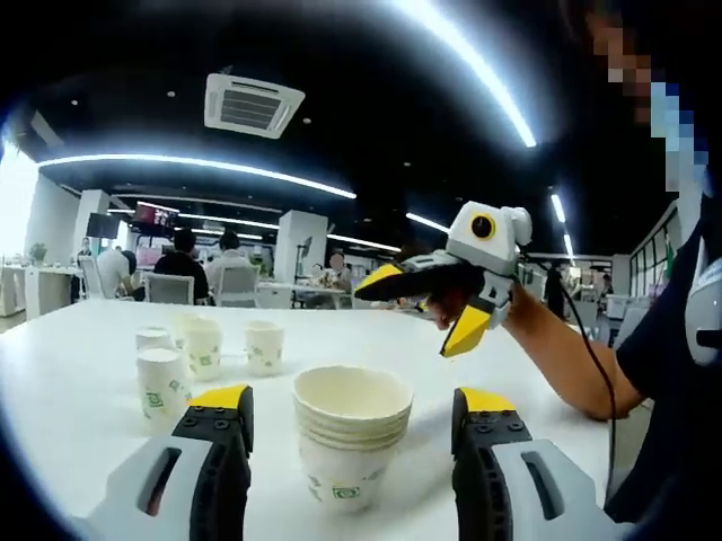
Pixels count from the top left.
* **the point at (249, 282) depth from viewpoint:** 229 cm
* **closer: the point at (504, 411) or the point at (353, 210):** The point at (504, 411)
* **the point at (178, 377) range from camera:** 16 cm
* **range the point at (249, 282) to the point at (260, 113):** 178 cm
